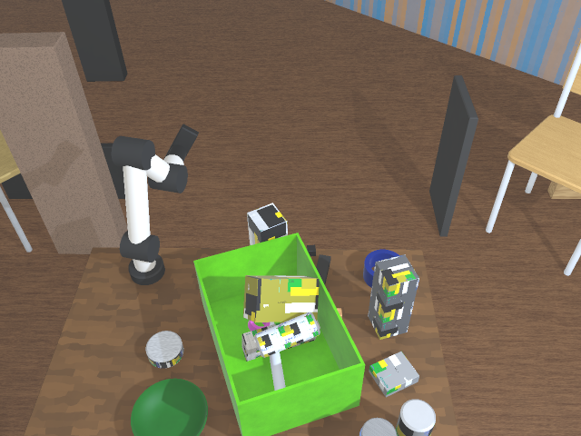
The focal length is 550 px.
How far into the scene is the block near [323, 266], counting from the camera in m?
Answer: 1.46 metres
How far into the scene is the box near [393, 373], counting from the camera in m?
Answer: 1.23 metres
How far into the scene is the can near [287, 334], counting from the camera in m?
Answer: 1.16 metres
How far into the scene is the point at [493, 246], counting from the camera in m?
Answer: 2.63 metres
How far into the scene is the point at [7, 168], counting from the camera in m?
Answer: 2.38 metres
